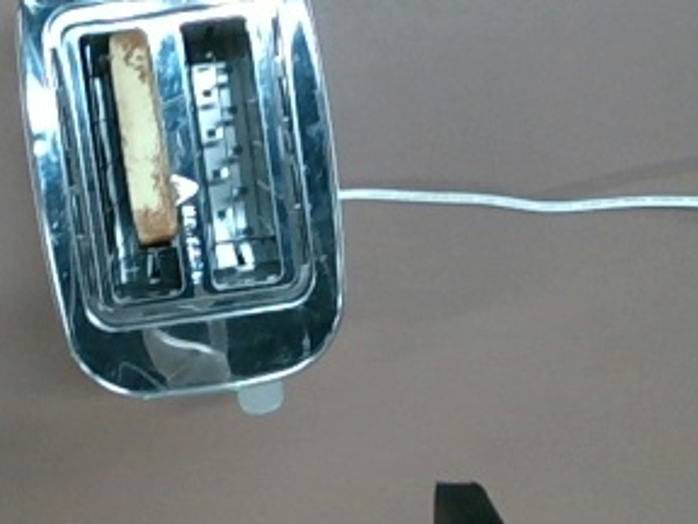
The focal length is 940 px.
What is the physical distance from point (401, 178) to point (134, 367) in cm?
26.9

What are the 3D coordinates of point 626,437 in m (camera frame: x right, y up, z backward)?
(0.200, -0.126, -0.735)

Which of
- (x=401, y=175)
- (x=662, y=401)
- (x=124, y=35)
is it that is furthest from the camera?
(x=662, y=401)

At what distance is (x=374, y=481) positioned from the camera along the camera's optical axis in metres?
0.709

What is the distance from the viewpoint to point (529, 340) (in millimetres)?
712

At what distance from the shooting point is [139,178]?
477 millimetres

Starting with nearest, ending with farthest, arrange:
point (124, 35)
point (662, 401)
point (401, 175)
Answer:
point (124, 35)
point (401, 175)
point (662, 401)

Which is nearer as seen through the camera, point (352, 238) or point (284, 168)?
point (284, 168)

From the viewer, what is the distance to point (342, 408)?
69.7 centimetres

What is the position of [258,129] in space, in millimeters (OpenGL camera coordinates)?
(-47, 69, -484)

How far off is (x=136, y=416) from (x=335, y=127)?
250 mm

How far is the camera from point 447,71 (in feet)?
2.210

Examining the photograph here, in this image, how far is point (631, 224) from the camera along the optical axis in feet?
2.336

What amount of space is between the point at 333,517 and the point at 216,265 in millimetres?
284

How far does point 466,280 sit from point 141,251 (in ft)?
0.927

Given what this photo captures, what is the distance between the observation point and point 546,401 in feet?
2.365

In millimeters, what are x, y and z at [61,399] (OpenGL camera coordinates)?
(-205, -98, -663)

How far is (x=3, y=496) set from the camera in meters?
0.666

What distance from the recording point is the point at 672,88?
702mm

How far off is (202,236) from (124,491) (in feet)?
0.891

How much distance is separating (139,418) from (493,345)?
26.1 cm

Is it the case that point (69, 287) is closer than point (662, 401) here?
Yes

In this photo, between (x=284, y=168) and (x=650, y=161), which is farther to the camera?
(x=650, y=161)
